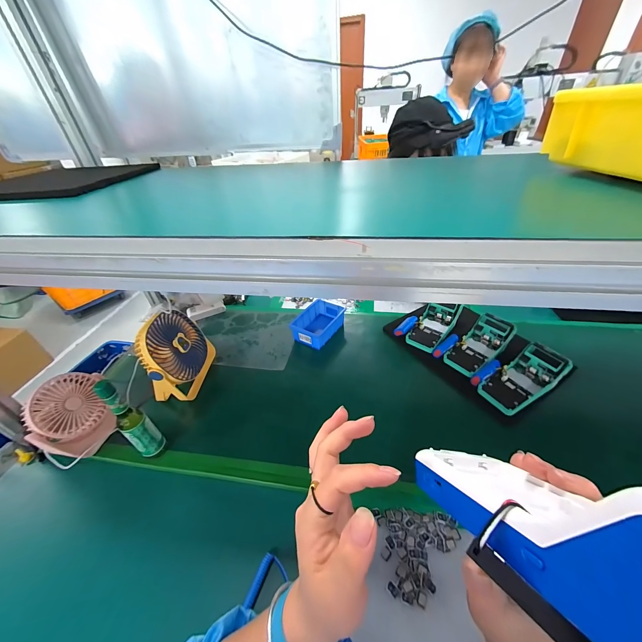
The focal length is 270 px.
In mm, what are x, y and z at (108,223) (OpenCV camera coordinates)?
(-543, -248, 692)

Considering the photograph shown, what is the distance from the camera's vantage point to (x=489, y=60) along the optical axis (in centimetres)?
119.5

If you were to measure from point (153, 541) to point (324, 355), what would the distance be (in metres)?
0.563

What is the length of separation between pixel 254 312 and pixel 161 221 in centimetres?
37.5

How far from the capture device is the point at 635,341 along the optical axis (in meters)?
0.686

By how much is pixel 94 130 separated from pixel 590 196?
3.158 ft

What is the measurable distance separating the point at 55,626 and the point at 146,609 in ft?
0.512

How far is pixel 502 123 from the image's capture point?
1.311m

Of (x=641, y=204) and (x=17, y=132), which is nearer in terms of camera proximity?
(x=641, y=204)

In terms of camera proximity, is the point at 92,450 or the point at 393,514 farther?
the point at 92,450

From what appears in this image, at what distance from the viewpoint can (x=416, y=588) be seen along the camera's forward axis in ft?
1.135

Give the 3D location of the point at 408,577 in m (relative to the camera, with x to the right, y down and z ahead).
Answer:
(0.115, 0.337, 0.355)

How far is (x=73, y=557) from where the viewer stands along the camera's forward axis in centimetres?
50.1

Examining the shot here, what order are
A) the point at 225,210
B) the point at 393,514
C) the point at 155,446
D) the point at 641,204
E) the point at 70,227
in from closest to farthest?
the point at 641,204
the point at 393,514
the point at 155,446
the point at 70,227
the point at 225,210

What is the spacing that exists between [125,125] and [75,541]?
3.055ft

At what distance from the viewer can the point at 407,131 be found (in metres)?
0.761

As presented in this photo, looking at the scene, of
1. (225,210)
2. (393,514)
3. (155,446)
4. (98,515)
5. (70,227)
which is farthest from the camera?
(225,210)

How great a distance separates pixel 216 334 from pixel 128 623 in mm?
625

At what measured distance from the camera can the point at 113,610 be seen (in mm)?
538

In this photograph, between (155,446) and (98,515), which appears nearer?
(155,446)

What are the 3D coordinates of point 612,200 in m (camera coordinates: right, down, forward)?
(0.336, -0.139, 0.312)

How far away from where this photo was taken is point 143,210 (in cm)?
74.1

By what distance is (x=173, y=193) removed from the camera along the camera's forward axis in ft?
2.515
